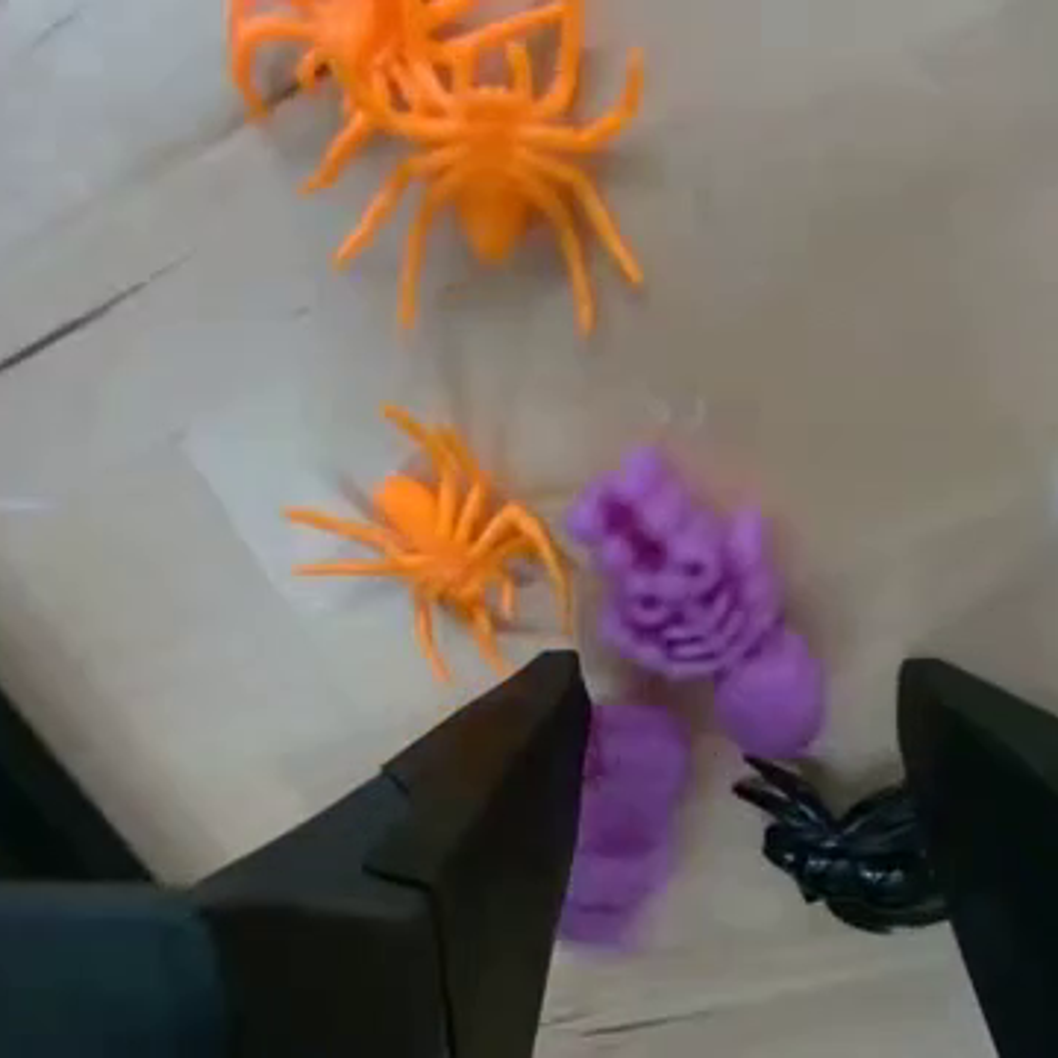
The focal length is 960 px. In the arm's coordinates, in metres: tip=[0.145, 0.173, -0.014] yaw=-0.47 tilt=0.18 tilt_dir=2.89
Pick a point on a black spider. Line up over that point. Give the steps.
Black spider: pixel (859, 847)
Spot straight below the gripper: (760, 702)
Offset right in the picture ≈ 0.012 m
Offset up in the picture ≈ -0.017 m
Picture right, in the arm's axes = (cos(yaw), sin(yaw)) = (cos(-0.47), sin(-0.47)) = (0.892, -0.453)
Picture up, in the arm's axes = (-sin(yaw), cos(yaw)) = (0.453, 0.892)
Move = offset right × picture right + offset up × picture up = 0.012 × (0.892, -0.453) + (-0.017) × (0.453, 0.892) = (0.003, -0.021) m
New position = tip + move = (0.145, 0.173) + (0.003, -0.021) = (0.148, 0.152) m
Distance to move = √(0.003² + (-0.021)²) = 0.021 m
Already lined up (within 0.02 m)? 0.021 ≥ 0.02, so no
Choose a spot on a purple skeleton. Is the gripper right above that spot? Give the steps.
Purple skeleton: pixel (692, 589)
Spot straight below the gripper: (760, 702)
Offset right in the picture ≈ -0.007 m
Offset up in the picture ≈ 0.017 m
Picture right, in the arm's axes = (cos(yaw), sin(yaw)) = (cos(-0.47), sin(-0.47)) = (0.892, -0.453)
Picture up, in the arm's axes = (-sin(yaw), cos(yaw)) = (0.453, 0.892)
Move = offset right × picture right + offset up × picture up = -0.007 × (0.892, -0.453) + 0.017 × (0.453, 0.892) = (0.001, 0.018) m
New position = tip + move = (0.145, 0.173) + (0.001, 0.018) = (0.146, 0.191) m
Distance to move = √(0.001² + 0.018²) = 0.018 m
Lined up (within 0.02 m)? 0.018 < 0.02, so yes
